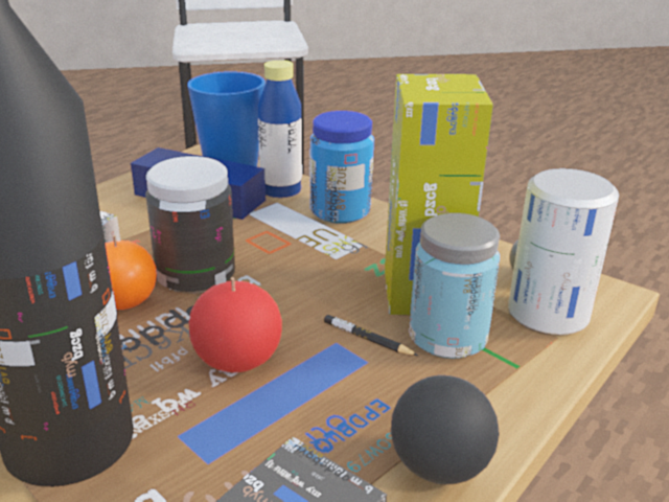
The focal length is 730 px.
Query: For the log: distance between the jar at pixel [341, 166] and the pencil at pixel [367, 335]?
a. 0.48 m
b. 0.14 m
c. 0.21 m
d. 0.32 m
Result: c
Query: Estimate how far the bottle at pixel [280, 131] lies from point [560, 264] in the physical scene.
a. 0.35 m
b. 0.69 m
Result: a
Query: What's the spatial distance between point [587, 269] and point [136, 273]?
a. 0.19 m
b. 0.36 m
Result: b
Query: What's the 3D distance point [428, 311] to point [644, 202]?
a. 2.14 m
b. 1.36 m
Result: a
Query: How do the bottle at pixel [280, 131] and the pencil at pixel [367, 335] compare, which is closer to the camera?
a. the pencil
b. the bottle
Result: a
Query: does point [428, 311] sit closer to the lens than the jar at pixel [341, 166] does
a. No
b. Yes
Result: b
